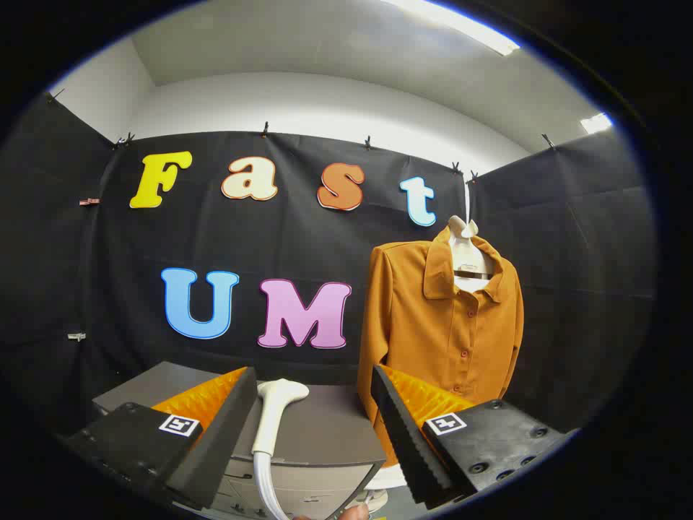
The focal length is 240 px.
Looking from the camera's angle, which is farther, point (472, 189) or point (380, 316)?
point (472, 189)

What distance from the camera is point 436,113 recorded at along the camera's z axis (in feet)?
4.325

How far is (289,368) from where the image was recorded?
32.32 inches

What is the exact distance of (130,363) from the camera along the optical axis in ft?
1.932

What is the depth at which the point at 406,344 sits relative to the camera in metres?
0.404

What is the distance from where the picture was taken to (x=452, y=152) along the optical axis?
1.284m

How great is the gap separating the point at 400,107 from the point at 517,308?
1.474 metres

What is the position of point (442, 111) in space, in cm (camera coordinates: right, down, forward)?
(77.5, -128.8, 134.3)

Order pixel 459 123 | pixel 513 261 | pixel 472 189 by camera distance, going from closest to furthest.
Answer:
1. pixel 513 261
2. pixel 472 189
3. pixel 459 123

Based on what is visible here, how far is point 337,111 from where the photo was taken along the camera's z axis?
1068 millimetres

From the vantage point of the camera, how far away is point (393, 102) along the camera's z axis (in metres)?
1.214

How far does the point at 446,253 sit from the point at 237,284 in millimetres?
712

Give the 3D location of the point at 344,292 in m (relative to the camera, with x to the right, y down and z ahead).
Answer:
(-0.006, 0.149, 0.928)

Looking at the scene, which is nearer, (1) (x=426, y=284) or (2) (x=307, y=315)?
(1) (x=426, y=284)

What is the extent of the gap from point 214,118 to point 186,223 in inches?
26.26

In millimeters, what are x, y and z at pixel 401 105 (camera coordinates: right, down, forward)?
(412, -1180, 1229)

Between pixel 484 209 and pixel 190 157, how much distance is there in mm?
1491

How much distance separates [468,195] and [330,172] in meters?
0.874

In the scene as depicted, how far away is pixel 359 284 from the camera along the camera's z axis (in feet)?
3.125

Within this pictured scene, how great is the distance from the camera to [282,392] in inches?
15.75

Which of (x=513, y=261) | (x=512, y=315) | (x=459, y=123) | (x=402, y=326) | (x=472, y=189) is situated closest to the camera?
(x=402, y=326)

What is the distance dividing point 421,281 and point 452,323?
122mm
